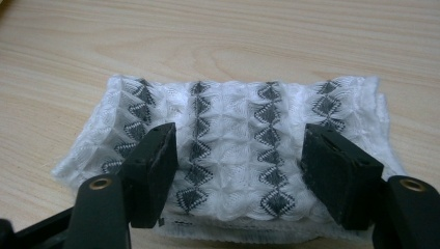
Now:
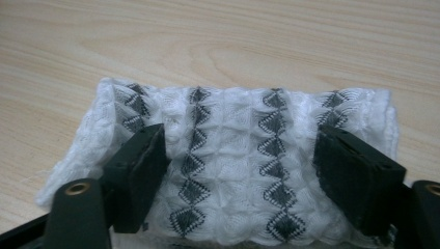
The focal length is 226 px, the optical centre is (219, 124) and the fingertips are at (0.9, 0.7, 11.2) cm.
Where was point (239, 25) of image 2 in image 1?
[239, 28]
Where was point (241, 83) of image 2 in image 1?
[239, 79]
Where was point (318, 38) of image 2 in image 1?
[313, 37]
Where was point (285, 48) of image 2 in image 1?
[282, 47]
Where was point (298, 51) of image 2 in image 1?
[294, 49]
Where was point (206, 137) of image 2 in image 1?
[209, 125]
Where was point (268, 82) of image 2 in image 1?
[265, 78]
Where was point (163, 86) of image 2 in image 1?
[168, 82]
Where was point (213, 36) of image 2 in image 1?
[214, 39]
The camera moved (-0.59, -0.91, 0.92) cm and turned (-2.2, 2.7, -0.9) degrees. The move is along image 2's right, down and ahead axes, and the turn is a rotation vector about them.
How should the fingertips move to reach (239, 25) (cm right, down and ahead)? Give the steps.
Match in image 1: (239, 28)
Lens distortion: small
Without the rotation = (239, 28) rotated by (2.2, -2.7, 0.9) degrees = (230, 18)
Parallax in x = 230 - 239 = -9 px, too small to triangulate
Depth by eye ≈ 15.7 cm
Right of the camera = (x - centre x) · depth / focal length = (239 - 219) · 15.7 / 226 = 1.4 cm
Down from the camera = (y - centre y) · depth / focal length = (25 - 124) · 15.7 / 226 = -6.9 cm
From the fingertips = (right, down, depth) - fingertips = (1.4, -6.9, 15.7) - (0.9, 0.7, 11.2) = (0.5, -7.6, 4.5) cm
Is that point where the fingertips would close? no
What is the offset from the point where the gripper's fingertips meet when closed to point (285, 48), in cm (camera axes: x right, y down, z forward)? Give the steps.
Match in image 1: (282, 47)
Lens distortion: small
Without the rotation = (282, 47) rotated by (2.2, -2.7, 0.9) degrees = (273, 39)
Parallax in x = 273 - 285 = -12 px
Pixels from centre = 273 - 219 = 54 px
Depth = (focal length · move right - pixels from centre · move ahead) / parallax = (226 · (-0.59) - 54 · 0.92) / (-12) = (-133.34 - 49.68) / (-12) = -183.02 / (-12) = 15.3 cm
Right of the camera = (x - centre x) · depth / focal length = (285 - 219) · 15.3 / 226 = 4.5 cm
Down from the camera = (y - centre y) · depth / focal length = (48 - 124) · 15.3 / 226 = -5.1 cm
From the fingertips = (right, down, depth) - fingertips = (4.5, -5.1, 15.3) - (0.9, 0.7, 11.2) = (3.6, -5.8, 4.1) cm
Is that point where the fingertips would close? no
